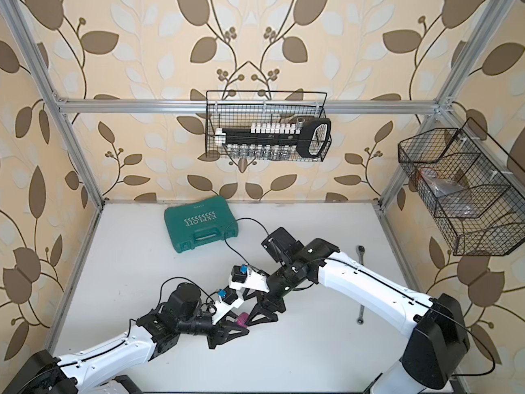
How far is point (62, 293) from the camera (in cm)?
102.2
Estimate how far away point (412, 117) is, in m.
0.984
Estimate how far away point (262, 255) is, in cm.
69.1
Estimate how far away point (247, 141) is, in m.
0.864
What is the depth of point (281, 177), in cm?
117.2
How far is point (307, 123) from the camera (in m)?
0.824
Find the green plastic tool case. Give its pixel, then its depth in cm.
(196, 223), 109.6 cm
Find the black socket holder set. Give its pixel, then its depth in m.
(262, 141), 0.882 m
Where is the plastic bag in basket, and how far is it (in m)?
(454, 199), 0.711 m
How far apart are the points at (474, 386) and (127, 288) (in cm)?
104.3
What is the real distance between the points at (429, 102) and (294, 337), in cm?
83.7
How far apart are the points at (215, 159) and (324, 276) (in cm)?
69.6
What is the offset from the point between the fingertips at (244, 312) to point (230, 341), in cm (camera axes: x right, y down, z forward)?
-3.6, 6.4, -2.2
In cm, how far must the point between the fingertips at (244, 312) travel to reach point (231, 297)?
10.2
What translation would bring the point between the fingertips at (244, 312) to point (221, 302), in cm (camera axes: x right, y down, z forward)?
-5.8, -4.3, -7.5
